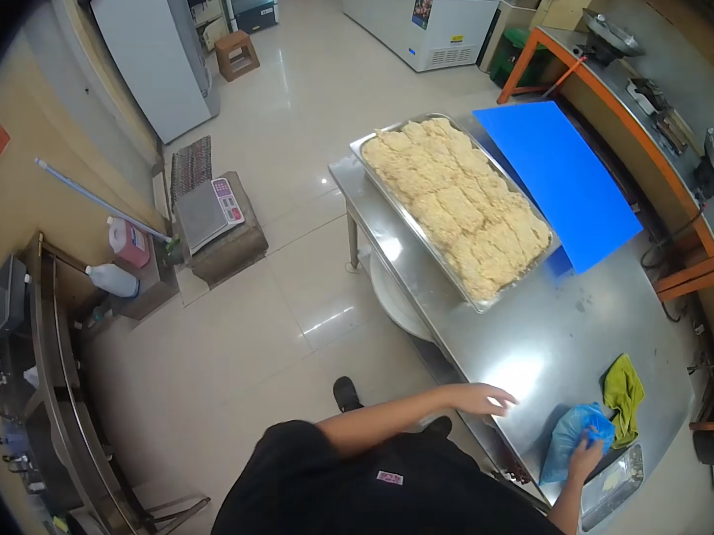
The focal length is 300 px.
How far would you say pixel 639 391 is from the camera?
58.6 centimetres

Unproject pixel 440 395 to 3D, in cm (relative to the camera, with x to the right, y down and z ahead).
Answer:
(13.3, 21.4, 45.5)

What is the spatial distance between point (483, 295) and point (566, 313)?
343 mm

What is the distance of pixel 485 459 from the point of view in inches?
51.80

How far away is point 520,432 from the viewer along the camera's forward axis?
1.992 feet

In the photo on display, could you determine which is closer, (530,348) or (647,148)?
(530,348)

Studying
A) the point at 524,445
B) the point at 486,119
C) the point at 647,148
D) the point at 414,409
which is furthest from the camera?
the point at 647,148

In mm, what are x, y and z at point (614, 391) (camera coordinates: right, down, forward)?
(743, 373, 592)

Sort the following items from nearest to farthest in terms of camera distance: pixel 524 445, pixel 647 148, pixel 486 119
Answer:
pixel 524 445 < pixel 486 119 < pixel 647 148

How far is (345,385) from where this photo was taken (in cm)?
145.4

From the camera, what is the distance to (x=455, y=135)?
2.474 ft

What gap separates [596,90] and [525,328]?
180.6 centimetres

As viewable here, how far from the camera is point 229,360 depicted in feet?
5.26

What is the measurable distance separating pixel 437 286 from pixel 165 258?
1758 millimetres

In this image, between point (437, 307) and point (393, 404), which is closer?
point (393, 404)

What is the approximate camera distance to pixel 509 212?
658 millimetres

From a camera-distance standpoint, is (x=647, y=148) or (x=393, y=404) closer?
(x=393, y=404)

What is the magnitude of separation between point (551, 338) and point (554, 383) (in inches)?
4.99

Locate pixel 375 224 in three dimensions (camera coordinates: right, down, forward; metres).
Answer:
(0.049, -0.113, 0.789)

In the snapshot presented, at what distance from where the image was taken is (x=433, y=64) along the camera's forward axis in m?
2.32

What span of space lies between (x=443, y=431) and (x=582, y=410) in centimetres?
92.3

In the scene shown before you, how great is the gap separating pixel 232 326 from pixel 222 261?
38.6 cm

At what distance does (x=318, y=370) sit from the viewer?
1510 millimetres
